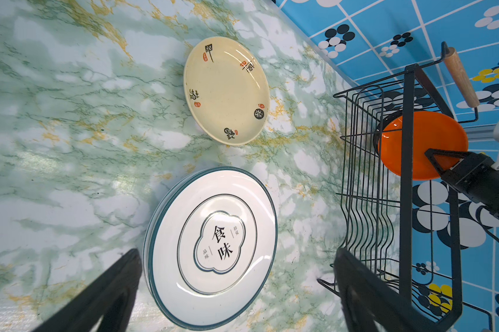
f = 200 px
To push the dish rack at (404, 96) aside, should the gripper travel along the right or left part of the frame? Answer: right
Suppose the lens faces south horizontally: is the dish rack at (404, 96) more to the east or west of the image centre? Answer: west
